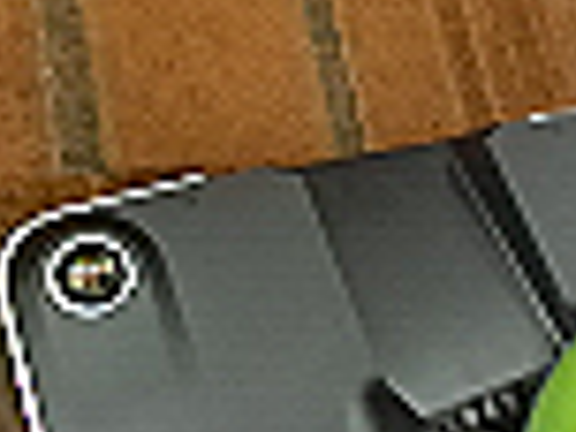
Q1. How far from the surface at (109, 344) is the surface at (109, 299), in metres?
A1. Roughly 0.030 m.

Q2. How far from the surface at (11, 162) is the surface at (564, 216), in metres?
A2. Roughly 0.561 m.

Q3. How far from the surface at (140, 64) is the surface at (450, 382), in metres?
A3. Roughly 0.529 m.

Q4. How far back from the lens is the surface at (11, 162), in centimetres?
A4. Roughly 76.5 cm.

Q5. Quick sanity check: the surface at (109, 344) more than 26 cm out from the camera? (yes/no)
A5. Yes.

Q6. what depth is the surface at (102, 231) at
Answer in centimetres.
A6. Roughly 48.5 cm.

